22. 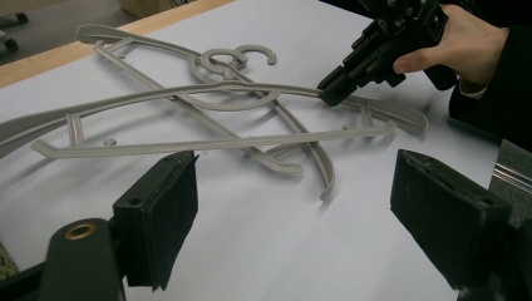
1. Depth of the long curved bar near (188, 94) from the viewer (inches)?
12.0in
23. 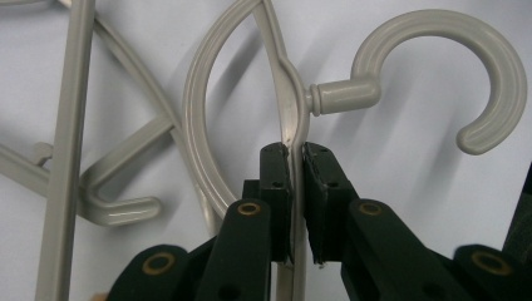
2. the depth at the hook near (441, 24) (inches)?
3.7in
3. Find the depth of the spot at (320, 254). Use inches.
3.0in
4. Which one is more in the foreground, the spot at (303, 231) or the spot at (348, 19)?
the spot at (303, 231)
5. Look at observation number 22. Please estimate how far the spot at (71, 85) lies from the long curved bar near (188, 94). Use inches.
6.2in
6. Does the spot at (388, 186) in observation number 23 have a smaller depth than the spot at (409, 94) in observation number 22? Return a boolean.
true
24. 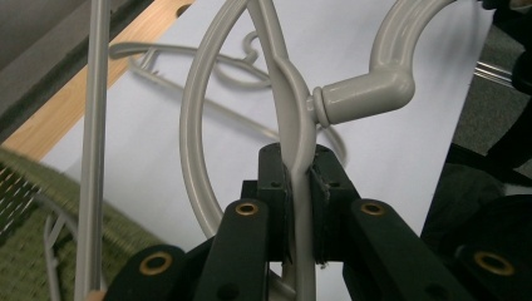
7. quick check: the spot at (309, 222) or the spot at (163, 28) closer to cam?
the spot at (309, 222)
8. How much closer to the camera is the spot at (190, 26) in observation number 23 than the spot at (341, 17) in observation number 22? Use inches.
14.3in
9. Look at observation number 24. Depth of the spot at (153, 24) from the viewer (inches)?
20.2in
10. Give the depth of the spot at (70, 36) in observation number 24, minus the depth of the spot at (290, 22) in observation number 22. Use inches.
34.1in
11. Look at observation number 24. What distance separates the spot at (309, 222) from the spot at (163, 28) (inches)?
20.8in
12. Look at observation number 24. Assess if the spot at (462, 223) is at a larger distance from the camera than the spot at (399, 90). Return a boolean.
true
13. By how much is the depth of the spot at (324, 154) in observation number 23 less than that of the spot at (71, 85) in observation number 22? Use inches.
9.6in
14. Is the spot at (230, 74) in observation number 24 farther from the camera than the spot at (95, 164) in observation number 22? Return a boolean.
true
